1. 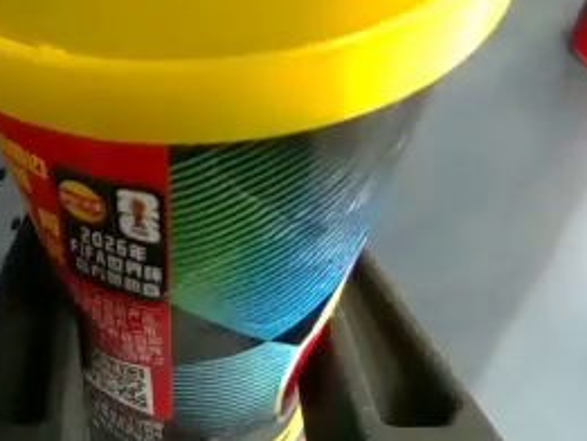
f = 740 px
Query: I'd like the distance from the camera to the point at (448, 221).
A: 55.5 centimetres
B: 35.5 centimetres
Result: B
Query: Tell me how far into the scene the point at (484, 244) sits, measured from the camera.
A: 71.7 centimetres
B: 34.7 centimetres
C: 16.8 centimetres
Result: B
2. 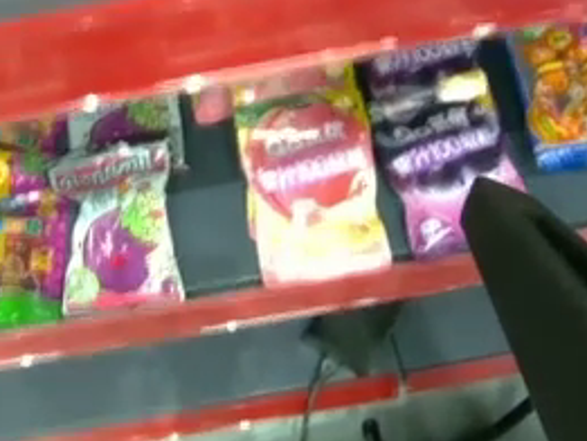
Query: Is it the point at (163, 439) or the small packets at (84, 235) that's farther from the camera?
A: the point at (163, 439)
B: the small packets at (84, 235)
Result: A
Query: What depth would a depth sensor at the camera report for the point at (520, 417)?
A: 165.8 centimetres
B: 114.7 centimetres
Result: B
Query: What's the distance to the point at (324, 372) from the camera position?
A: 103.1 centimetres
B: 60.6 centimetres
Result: A
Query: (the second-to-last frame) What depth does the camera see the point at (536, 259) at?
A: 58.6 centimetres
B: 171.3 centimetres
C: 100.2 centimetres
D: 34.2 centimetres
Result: D
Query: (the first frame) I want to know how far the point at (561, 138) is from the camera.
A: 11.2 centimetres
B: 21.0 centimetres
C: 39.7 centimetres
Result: C
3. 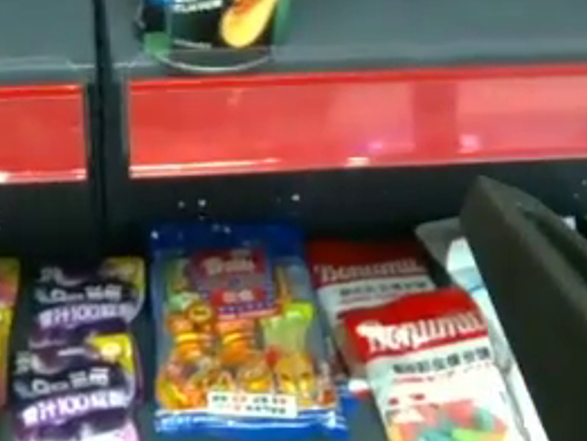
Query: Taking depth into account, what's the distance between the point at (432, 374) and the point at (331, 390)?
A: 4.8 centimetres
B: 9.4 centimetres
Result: B
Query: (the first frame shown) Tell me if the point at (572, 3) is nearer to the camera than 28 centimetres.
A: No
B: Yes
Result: A
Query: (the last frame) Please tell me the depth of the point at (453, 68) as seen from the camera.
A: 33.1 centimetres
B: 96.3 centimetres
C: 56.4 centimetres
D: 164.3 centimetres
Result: A
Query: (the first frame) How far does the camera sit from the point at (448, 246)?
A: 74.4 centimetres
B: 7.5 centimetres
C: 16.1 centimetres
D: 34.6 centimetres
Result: D
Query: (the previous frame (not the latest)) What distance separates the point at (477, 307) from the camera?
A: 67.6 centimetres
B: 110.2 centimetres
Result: B
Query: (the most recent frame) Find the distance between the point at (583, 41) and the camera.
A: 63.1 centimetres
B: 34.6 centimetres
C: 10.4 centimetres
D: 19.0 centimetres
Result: B
